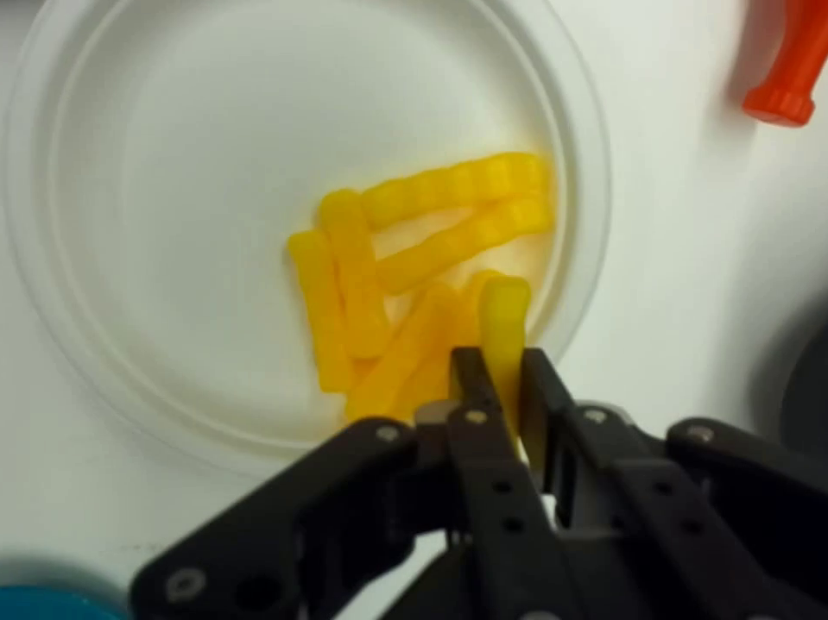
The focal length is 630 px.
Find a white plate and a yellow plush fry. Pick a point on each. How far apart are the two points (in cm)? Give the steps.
White plate: at (208, 109), depth ~ 18.9 cm
Yellow plush fry: at (308, 246), depth ~ 19.3 cm
Offset in the image plane ~ 5.0 cm
Depth offset = 19.3 - 18.9 = 0.4 cm
Distance = sqrt(offset in the image plane**2 + depth offset**2) = sqrt(5.0**2 + 0.4**2) = 5.0 cm
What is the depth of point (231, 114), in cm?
19.0
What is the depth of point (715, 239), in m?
0.200
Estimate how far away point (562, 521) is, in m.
0.130
